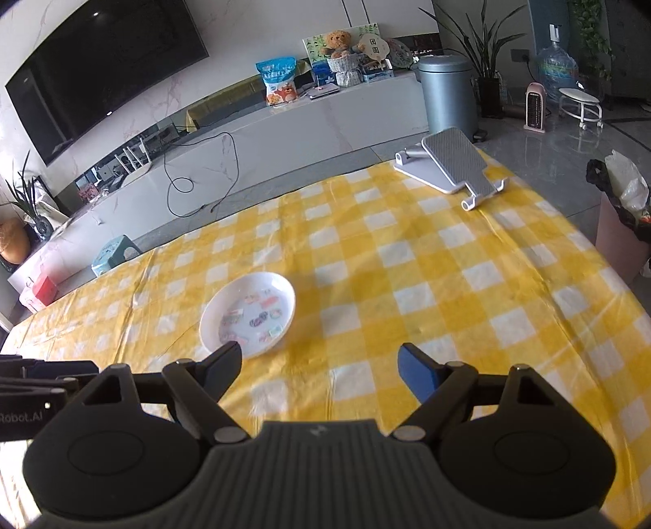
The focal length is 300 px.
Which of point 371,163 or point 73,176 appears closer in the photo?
point 371,163

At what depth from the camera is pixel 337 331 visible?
0.243 m

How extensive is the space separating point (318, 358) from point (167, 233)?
1.434 metres

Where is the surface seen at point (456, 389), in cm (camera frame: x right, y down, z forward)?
(3.8, 3.2, 7.5)

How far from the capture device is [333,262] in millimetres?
299

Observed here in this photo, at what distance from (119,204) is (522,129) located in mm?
2139

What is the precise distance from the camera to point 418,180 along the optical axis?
0.356 meters

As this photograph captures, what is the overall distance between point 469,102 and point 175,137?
147.9 cm

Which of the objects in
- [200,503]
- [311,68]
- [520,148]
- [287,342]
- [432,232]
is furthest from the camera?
[311,68]

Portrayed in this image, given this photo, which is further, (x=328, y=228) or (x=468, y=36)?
(x=468, y=36)

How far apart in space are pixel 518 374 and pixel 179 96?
67.90 inches

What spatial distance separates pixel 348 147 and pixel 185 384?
1.461 m

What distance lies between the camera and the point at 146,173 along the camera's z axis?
1.279 metres

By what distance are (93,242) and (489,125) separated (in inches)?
90.84

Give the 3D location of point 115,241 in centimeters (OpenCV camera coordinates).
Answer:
(-99.6, -16.1, 123.8)

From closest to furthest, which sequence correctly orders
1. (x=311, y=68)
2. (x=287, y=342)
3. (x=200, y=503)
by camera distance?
(x=200, y=503) → (x=287, y=342) → (x=311, y=68)

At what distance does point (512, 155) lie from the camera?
1032mm

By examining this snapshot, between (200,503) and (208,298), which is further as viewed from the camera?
(208,298)

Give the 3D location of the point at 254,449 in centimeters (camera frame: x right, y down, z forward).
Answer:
(-1.3, 3.3, 5.0)

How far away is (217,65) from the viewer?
1203 mm

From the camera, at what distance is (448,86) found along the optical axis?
1.006m

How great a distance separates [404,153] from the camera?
0.373 meters

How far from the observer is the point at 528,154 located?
101.1 cm
